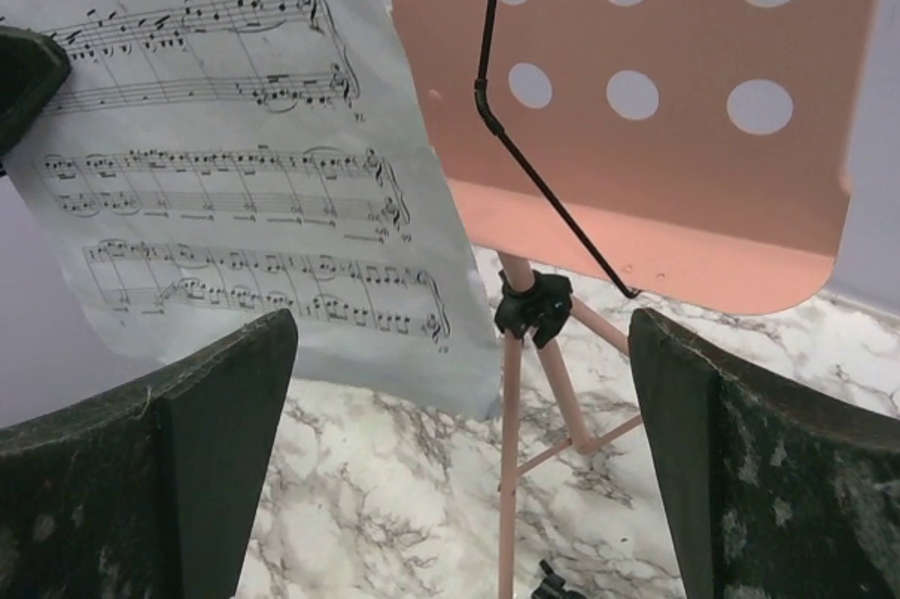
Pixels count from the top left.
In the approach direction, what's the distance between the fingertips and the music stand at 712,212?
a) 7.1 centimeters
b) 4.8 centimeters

a) 7.1 centimeters

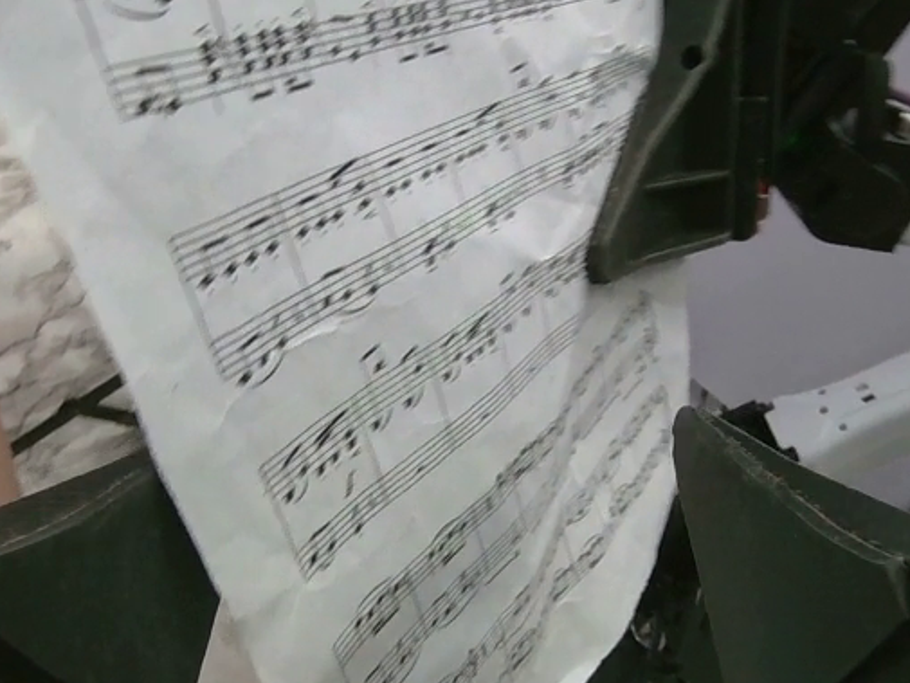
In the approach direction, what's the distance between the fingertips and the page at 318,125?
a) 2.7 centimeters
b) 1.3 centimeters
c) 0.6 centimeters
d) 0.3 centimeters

a) 2.7 centimeters

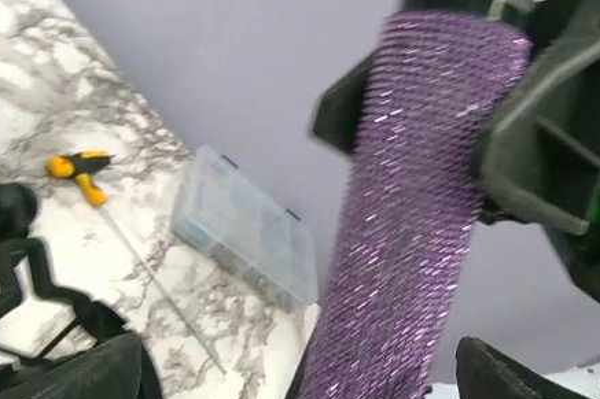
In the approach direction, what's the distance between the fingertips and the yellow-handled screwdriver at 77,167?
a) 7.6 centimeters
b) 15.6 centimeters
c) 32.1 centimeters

c) 32.1 centimeters

